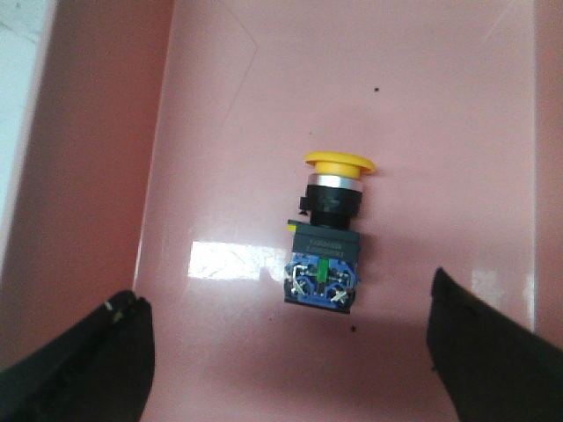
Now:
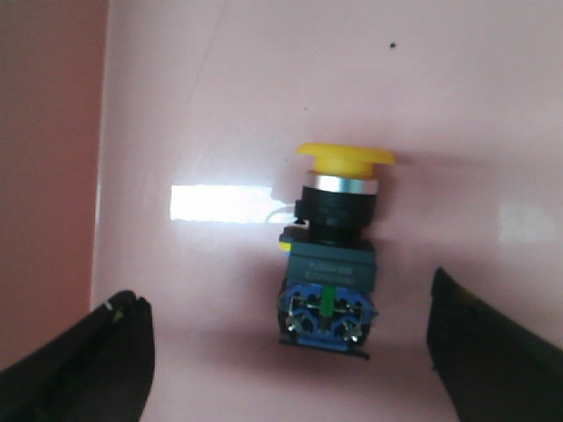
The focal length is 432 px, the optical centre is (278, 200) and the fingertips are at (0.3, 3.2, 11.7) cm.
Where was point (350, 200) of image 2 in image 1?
[342, 193]
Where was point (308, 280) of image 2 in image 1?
[308, 253]
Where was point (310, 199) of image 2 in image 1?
[312, 193]
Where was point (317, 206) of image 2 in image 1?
[317, 197]
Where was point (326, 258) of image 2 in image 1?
[322, 237]
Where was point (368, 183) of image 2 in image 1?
[355, 182]
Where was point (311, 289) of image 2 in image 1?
[310, 260]
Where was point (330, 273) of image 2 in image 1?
[325, 248]
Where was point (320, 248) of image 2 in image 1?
[318, 229]
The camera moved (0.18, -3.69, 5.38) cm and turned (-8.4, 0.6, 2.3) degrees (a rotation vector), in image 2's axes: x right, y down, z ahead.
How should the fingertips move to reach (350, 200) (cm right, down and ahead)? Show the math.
Match in image 1: (342, 193)
Lens distortion: small
Corrected for the turn = (342, 193) rotated by (8.4, -0.6, -2.3) degrees = (337, 127)
Disparity in y = 127 - 200 = -73 px
Pixels from centre = 127 - 200 = -73 px
Depth = (focal length * move down - pixels from centre * move ahead) / disparity = (432 * (-3.69) - (-73) * 5.38) / (-73) = (-1594.08 - (-392.74)) / (-73) = -1201.34 / (-73) = 16.5 cm
Right of the camera = (x - centre x) * depth / focal length = (350 - 278) * 16.5 / 432 = 2.8 cm
Down from the camera = (y - centre y) * depth / focal length = (200 - 200) * 16.5 / 432 = 0.0 cm
From the fingertips = (right, down, depth) - fingertips = (2.8, 0.0, 16.5) - (0.3, 3.2, 11.7) = (2.5, -3.2, 4.8) cm
Would the fingertips close on that exact spot? no
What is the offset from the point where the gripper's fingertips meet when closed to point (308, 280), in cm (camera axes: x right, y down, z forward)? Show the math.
Match in image 1: (308, 253)
Lens distortion: small
Corrected for the turn = (308, 253) rotated by (8.4, -0.6, -2.3) degrees = (304, 188)
Disparity in y = 188 - 280 = -92 px
Pixels from centre = 188 - 200 = -12 px
Depth = (focal length * move down - pixels from centre * move ahead) / disparity = (432 * (-3.69) - (-12) * 5.38) / (-92) = (-1594.08 - (-64.56)) / (-92) = -1529.52 / (-92) = 16.6 cm
Right of the camera = (x - centre x) * depth / focal length = (308 - 278) * 16.6 / 432 = 1.2 cm
Down from the camera = (y - centre y) * depth / focal length = (280 - 200) * 16.6 / 432 = 3.1 cm
From the fingertips = (right, down, depth) - fingertips = (1.2, 3.1, 16.6) - (0.3, 3.2, 11.7) = (0.9, -0.1, 4.9) cm
Would the fingertips close on that exact spot? no
